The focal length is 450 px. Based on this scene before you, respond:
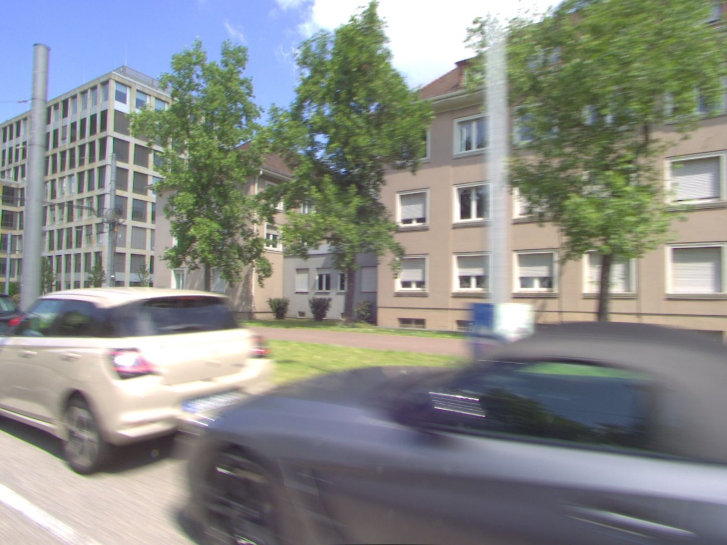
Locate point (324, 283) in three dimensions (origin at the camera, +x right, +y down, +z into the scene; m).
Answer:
(-2.68, 0.77, 31.36)

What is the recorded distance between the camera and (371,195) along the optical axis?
21.5m

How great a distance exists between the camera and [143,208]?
6527cm

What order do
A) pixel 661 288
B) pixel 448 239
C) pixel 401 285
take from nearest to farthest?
1. pixel 661 288
2. pixel 448 239
3. pixel 401 285

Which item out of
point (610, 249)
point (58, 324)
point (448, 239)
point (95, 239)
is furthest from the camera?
point (95, 239)

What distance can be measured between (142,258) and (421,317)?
53.0m

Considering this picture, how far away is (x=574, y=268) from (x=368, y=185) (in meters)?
10.3

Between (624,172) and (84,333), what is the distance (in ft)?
51.0

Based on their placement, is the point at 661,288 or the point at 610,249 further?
the point at 661,288

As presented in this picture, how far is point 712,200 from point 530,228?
7350 mm

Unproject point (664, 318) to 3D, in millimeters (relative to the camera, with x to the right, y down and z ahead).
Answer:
(12841, 1866, 18389)

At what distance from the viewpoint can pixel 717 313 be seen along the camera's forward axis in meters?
17.4

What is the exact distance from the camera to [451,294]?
23920 mm

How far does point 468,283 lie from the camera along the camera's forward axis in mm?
27616

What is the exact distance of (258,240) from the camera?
27.6m

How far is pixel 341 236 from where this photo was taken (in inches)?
794

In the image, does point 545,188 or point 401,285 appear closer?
point 545,188

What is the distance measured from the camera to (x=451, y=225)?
24.1 metres

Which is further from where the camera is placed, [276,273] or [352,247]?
[276,273]

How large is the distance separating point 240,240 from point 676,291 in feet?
83.8

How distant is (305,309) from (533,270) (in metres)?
16.5

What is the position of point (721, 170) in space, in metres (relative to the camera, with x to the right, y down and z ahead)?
(14.72, -4.04, 17.75)

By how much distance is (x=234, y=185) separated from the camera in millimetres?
27159
